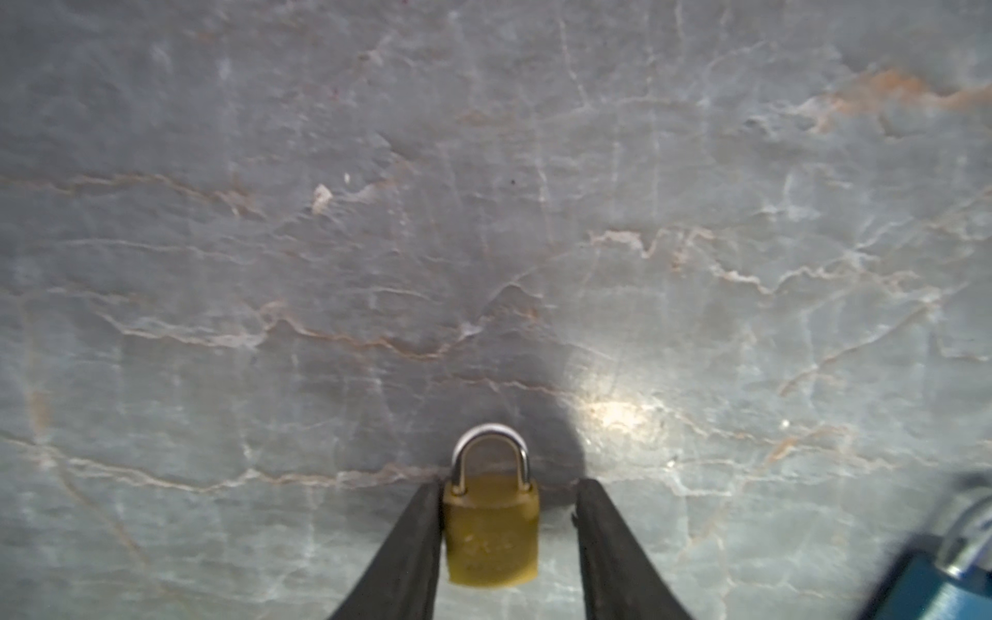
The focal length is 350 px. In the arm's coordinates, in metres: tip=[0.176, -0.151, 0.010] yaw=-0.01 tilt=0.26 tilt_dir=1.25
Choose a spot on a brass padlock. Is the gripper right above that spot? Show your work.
Brass padlock: pixel (492, 530)
Spot straight below the gripper: (499, 506)
Offset right in the picture ≈ -0.002 m
Offset up in the picture ≈ -0.001 m
Picture right, in the arm's axes = (cos(yaw), sin(yaw)) = (cos(-0.01), sin(-0.01)) = (1.000, -0.010)
Picture up, in the arm's axes = (-sin(yaw), cos(yaw)) = (0.010, 1.000)
Move = offset right × picture right + offset up × picture up = -0.002 × (1.000, -0.010) + (-0.001) × (0.010, 1.000) = (-0.002, -0.001) m
Target = tip + move = (0.176, -0.151) + (-0.002, -0.001) = (0.174, -0.152) m
Distance to move = √((-0.002)² + (-0.001)²) = 0.002 m
Lined up (within 0.02 m)? 0.002 < 0.02, so yes
